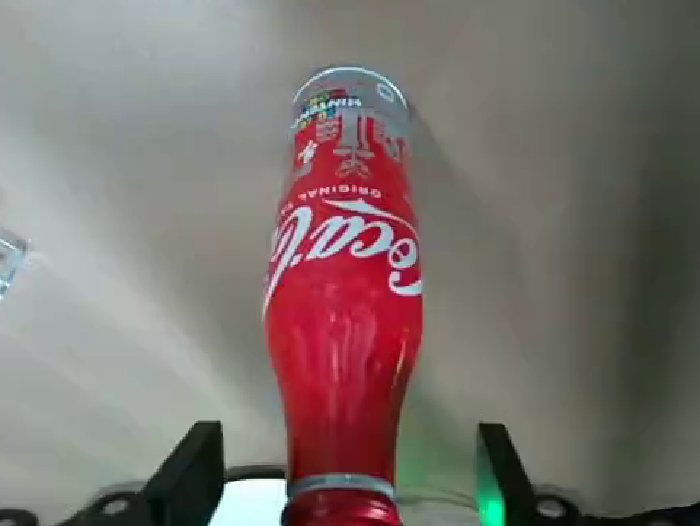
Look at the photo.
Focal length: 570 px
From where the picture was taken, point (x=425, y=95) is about 24.3 centimeters away.
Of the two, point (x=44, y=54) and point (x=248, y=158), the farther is point (x=248, y=158).
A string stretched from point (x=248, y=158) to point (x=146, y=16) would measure 7.4 centimeters.
